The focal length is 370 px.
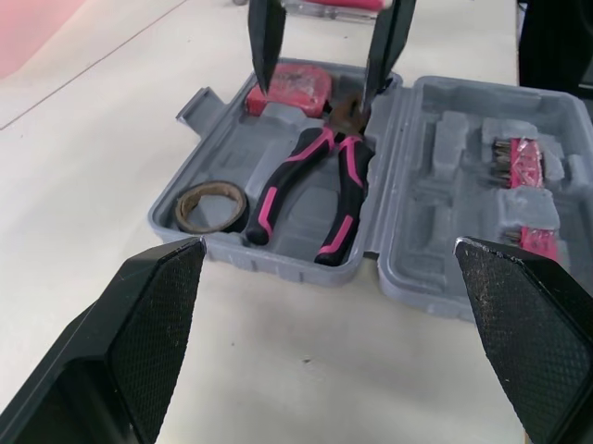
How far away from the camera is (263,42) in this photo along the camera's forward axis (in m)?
0.211

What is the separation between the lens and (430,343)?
16.7 centimetres

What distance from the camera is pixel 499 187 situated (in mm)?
224

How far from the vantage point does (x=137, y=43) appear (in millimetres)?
384

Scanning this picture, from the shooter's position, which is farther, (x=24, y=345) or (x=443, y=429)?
(x=24, y=345)

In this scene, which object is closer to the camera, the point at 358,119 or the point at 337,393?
the point at 337,393

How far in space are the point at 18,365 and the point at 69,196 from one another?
0.363 ft

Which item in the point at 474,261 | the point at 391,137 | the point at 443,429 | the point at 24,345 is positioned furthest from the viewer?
the point at 391,137

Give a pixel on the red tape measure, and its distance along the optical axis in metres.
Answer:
[288, 91], 0.283 metres

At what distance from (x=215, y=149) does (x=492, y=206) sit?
0.181 m

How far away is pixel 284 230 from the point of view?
0.208 meters

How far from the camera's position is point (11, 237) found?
0.215 meters

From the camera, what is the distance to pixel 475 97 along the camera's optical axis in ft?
0.912

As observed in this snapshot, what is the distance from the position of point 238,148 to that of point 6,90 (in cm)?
24.8

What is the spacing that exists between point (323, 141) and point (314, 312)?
11.8 centimetres

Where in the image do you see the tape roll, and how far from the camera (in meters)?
[182, 209], 0.213 meters

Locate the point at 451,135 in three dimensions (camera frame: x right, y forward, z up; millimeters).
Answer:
(106, 247, 58)

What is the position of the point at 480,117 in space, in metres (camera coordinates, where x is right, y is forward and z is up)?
(0.139, 0.272, 0.078)

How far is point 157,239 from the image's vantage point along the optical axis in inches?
8.21
